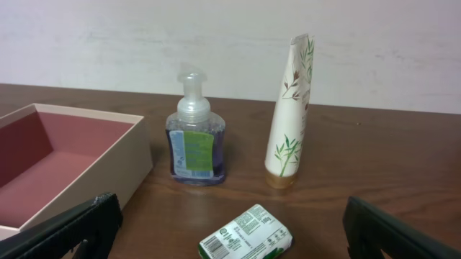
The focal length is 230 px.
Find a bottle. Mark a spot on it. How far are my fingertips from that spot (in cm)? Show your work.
Where the fingertips would meet: at (227, 214), depth ≈ 9.5 cm
Bottle: at (196, 126), depth ≈ 29.2 cm
Forward = object depth − fingertip depth = 29.2 − 9.5 = 19.7 cm
Right of the fingertips ≈ -4.0 cm
Down from the fingertips ≈ -3.8 cm
Distance = √(forward² + right² + down²) = √(19.7² + (-4.0)² + (-3.8)²) = 20.5 cm
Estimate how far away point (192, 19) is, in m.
0.535
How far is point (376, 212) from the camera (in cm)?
7.5
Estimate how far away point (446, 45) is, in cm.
50.5
